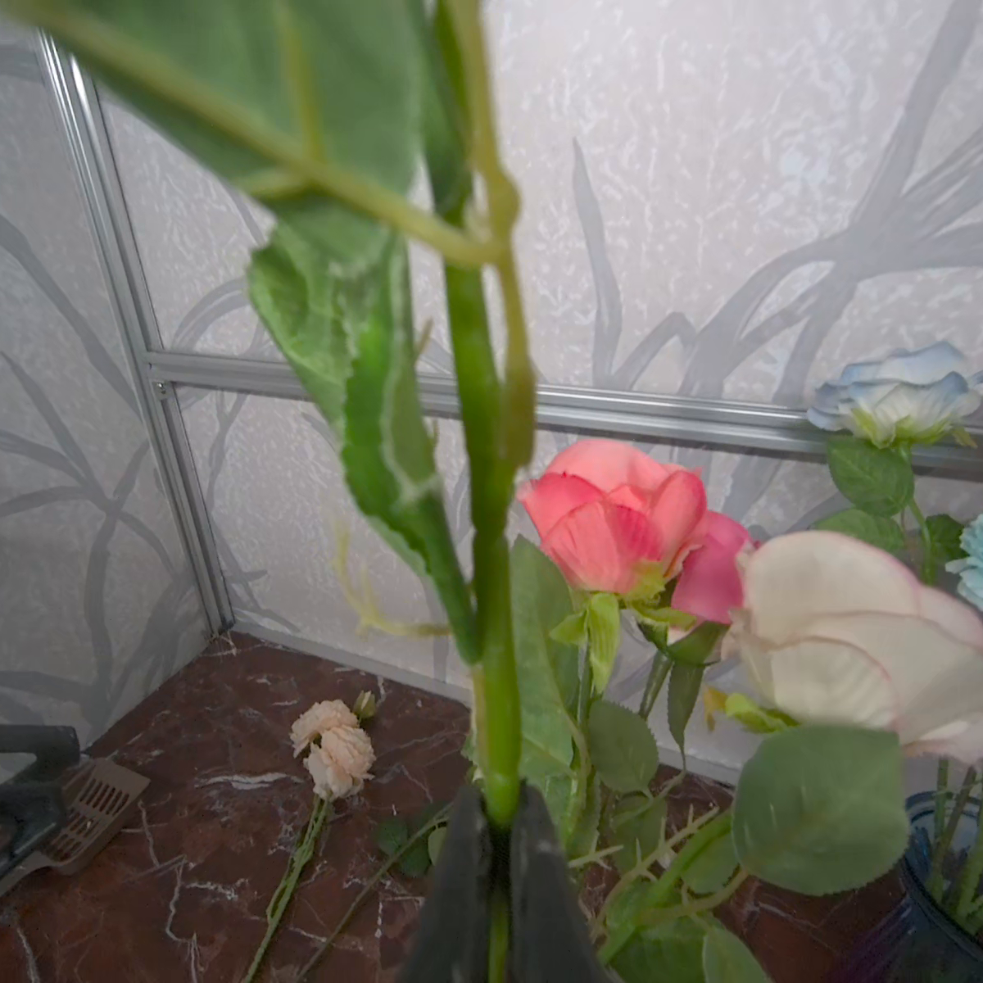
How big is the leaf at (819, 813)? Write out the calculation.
Real span ≈ 4.7 cm
Edge pixels: (819, 725), (819, 894)
Apparent span = 894 − 725 = 169 px
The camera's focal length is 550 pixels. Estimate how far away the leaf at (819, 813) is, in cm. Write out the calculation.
Depth = focal length × real span ÷ apparent span = 550 × 4.7 ÷ 169 = 15.3 cm
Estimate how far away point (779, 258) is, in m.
0.447
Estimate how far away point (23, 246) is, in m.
0.604
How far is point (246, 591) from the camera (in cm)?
87.3
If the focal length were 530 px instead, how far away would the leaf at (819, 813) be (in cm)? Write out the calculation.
Depth = focal length × real span ÷ apparent span = 530 × 4.7 ÷ 169 = 14.7 cm
